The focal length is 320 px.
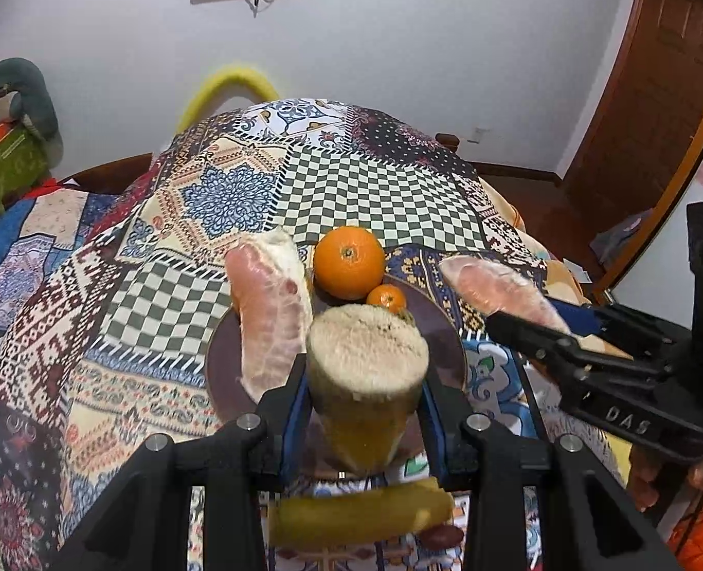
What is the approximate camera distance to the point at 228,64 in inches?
37.98

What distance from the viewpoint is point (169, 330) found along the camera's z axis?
234 millimetres

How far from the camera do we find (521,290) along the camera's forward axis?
168mm

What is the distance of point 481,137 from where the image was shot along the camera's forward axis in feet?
5.09

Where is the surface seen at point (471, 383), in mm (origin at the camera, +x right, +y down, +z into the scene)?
(96, 79, 232)

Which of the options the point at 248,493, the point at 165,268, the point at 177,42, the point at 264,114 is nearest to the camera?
the point at 248,493

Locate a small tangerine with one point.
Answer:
(386,299)

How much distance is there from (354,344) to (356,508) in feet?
0.39

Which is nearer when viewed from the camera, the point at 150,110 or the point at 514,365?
the point at 514,365

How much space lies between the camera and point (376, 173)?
0.45 meters

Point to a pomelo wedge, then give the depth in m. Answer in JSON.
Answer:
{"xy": [271, 311], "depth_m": 0.200}

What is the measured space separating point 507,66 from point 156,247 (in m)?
1.74

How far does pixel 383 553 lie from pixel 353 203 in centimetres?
36.8

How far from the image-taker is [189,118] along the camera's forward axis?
1.07 metres

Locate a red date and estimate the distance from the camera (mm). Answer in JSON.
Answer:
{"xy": [442, 537], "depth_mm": 143}

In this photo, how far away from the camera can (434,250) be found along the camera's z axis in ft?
1.14

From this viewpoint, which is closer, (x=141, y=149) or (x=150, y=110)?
(x=150, y=110)

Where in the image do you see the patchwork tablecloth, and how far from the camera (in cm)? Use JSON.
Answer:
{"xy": [380, 198], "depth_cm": 40.8}

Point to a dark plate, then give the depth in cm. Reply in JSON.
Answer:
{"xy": [222, 362], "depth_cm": 21.6}

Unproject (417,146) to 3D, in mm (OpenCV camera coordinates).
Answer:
(117, -250, 522)

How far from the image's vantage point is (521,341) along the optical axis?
14.1 cm

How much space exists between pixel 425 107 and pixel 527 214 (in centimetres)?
82.8
